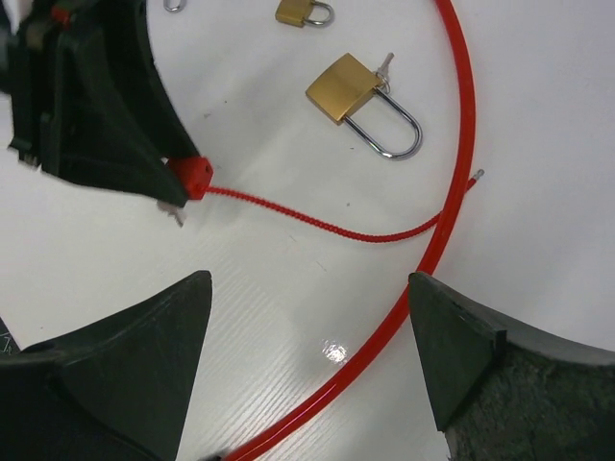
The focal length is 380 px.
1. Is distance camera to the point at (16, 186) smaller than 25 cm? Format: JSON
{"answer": false}
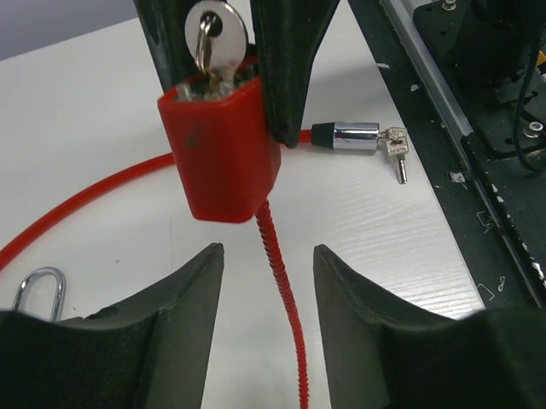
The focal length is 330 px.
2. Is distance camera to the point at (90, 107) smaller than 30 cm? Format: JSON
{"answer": false}
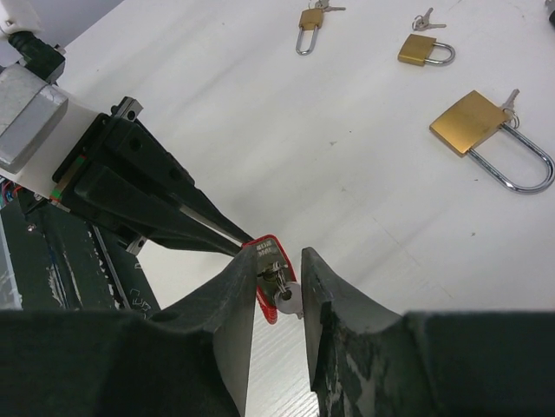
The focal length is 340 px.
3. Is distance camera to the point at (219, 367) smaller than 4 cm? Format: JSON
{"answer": false}
